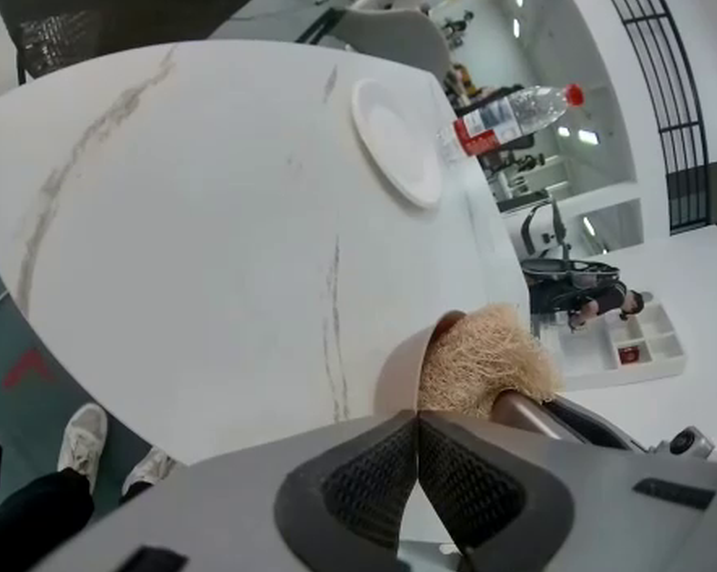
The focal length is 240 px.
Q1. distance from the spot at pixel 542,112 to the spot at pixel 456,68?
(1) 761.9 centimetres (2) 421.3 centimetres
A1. (1) 761.9 centimetres

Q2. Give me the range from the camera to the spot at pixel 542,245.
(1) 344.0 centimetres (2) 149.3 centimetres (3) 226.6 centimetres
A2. (3) 226.6 centimetres

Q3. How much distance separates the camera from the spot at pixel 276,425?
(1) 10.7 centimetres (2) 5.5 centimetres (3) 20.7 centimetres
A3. (1) 10.7 centimetres

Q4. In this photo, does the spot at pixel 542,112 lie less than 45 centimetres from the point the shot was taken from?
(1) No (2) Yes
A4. (2) Yes

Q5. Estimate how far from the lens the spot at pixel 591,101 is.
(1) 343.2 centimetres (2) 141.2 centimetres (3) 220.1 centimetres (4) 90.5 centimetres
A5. (3) 220.1 centimetres

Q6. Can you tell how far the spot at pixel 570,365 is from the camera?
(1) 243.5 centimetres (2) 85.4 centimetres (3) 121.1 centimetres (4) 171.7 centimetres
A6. (4) 171.7 centimetres

